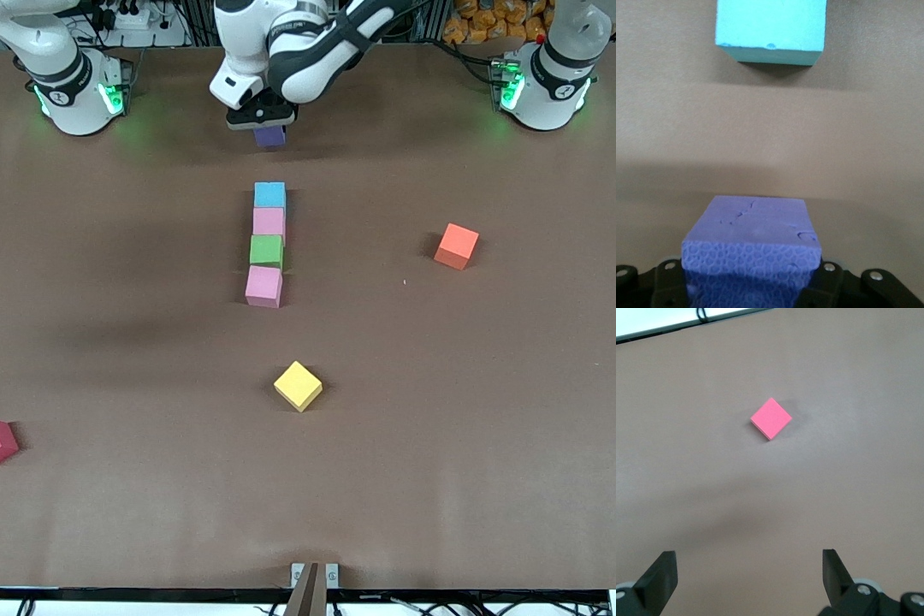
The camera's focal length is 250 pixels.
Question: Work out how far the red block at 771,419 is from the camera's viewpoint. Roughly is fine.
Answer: 50 cm

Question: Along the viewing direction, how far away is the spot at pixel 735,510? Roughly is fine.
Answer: 56 cm

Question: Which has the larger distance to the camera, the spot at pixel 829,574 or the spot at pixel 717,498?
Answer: The spot at pixel 717,498

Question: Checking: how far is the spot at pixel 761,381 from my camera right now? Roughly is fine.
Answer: 55 cm

